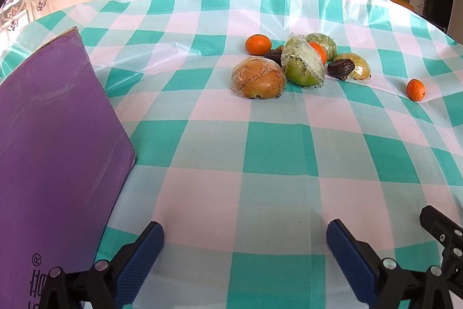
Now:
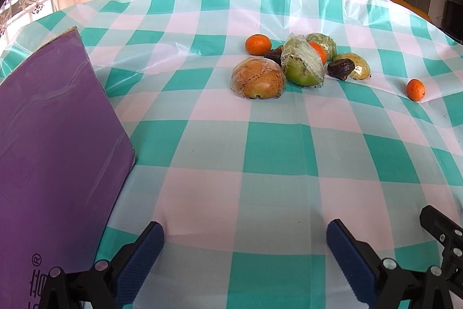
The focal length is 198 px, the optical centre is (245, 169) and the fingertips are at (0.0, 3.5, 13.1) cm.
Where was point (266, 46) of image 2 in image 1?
[266, 46]
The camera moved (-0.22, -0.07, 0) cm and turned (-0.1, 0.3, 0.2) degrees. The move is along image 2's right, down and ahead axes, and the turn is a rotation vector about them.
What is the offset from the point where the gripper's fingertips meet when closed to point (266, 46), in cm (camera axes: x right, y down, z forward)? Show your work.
Same point in image 1: (266, 46)
Lens distortion: too large to triangulate
Depth by eye ≈ 26.7 cm
Right of the camera ≈ 3.3 cm
Down from the camera ≈ -19.4 cm
From the fingertips = (right, down, depth) − fingertips = (3.3, -19.4, 26.7) − (0.0, 3.5, 13.1) = (3.3, -22.9, 13.6) cm
Is that point where the fingertips would close? no
